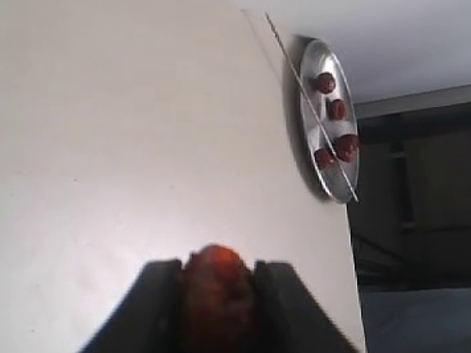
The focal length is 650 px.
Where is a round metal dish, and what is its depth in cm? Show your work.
Pixel: (319, 60)
Edge pixels: (316, 39), (341, 203)
Size in pixels = sqrt((341 - 316)**2 + (203 - 39)**2) = 166 px
Actual size ~ 20.2 cm
Distance = focal length * actual size / size in pixels = 650 * 20.2 / 166 = 79.1 cm
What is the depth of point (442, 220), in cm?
321.3
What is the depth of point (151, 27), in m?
0.492
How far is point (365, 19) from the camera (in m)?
0.741
